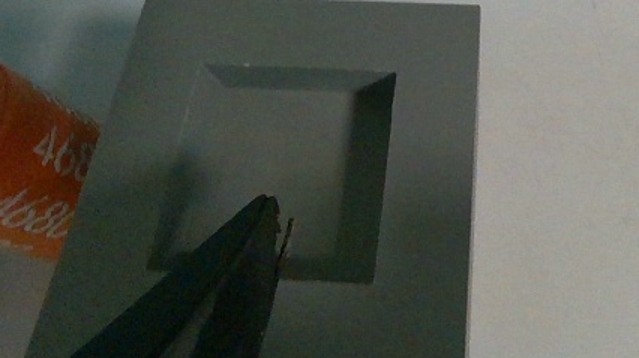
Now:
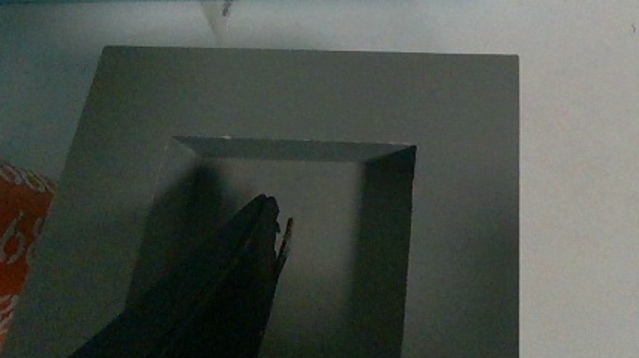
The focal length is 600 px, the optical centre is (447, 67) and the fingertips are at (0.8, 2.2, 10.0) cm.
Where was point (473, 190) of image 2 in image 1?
[440, 112]
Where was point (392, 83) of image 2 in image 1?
[377, 26]
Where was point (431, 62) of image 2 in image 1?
[407, 9]
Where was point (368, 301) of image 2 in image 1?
[353, 209]
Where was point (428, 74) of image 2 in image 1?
[405, 18]
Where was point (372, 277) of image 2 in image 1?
[358, 185]
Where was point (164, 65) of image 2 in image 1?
[195, 9]
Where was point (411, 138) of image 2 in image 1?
[392, 67]
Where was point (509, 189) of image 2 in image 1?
[468, 112]
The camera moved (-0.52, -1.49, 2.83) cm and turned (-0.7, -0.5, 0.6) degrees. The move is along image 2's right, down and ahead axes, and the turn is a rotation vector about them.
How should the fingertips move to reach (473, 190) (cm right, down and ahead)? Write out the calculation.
Match in image 1: (440, 112)
Lens distortion: small
With the camera's turn undone = (440, 112) rotated by (0.7, 0.5, -0.6) degrees = (446, 105)
Parallax in y = 105 − 190 = -85 px
Pixels from centre = 105 − 67 = 38 px
Depth = (focal length × move down − pixels from centre × move ahead) / parallax = (600 × (-1.49) − 38 × 2.83) / (-85) = (-894 − 107.54) / (-85) = -1001.54 / (-85) = 11.8 cm
Right of the camera = (x − centre x) × depth / focal length = (473 − 447) × 11.8 / 600 = 0.5 cm
Down from the camera = (y − centre y) × depth / focal length = (190 − 67) × 11.8 / 600 = 2.4 cm
Offset = (right, down, depth) − fingertips = (0.5, 2.4, 11.8) − (0.8, 2.2, 10.0) = (-0.3, 0.2, 1.8) cm
Between the fingers? maybe
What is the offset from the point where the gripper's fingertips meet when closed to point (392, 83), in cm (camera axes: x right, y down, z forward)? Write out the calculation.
Match in image 1: (377, 26)
Lens distortion: small
With the camera's turn undone = (377, 26) rotated by (0.7, 0.5, -0.6) degrees = (382, 19)
Parallax in y = 19 − 83 = -64 px
Pixels from centre = 19 − 67 = -48 px
Depth = (focal length × move down − pixels from centre × move ahead) / parallax = (600 × (-1.49) − (-48) × 2.83) / (-64) = (-894 − (-135.84)) / (-64) = -758.16 / (-64) = 11.8 cm
Right of the camera = (x − centre x) × depth / focal length = (392 − 447) × 11.8 / 600 = -1.1 cm
Down from the camera = (y − centre y) × depth / focal length = (83 − 67) × 11.8 / 600 = 0.3 cm
Offset = (right, down, depth) − fingertips = (-1.1, 0.3, 11.8) − (0.8, 2.2, 10.0) = (-1.9, -1.9, 1.8) cm
Between the fingers? no
